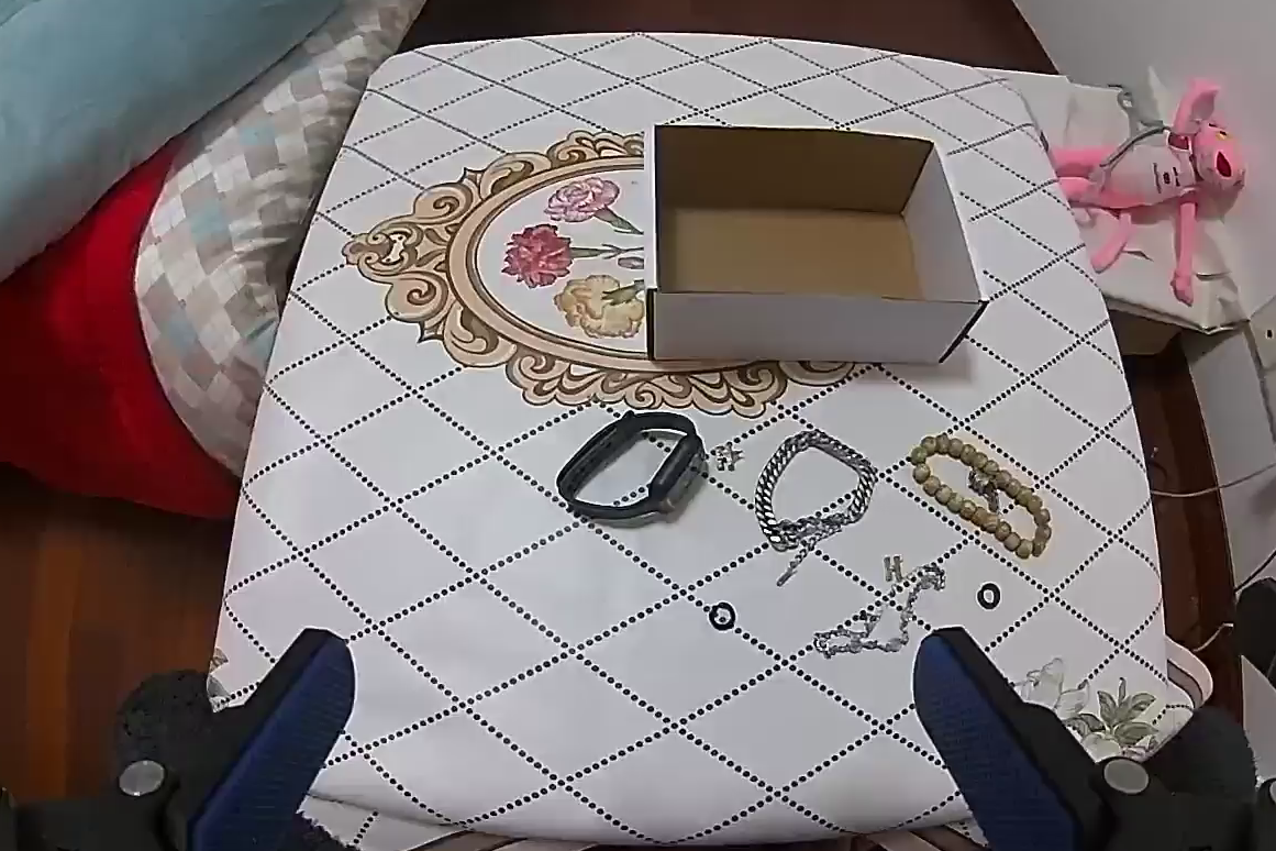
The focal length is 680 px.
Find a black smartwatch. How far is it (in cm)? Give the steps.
Location: (684, 464)
Opposite edges: (598, 433), (674, 509)
Size in the image = √((674 - 598)² + (509 - 433)²) = 107 px
True size ≈ 5.6 cm
Depth = focal length × true size / size in the image = 680 × 5.6 / 107 = 35.6 cm
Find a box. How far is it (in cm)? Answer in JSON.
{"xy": [824, 245], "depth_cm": 39.4}
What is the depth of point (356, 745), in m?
0.297
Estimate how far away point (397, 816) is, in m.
0.289
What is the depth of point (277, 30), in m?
0.426
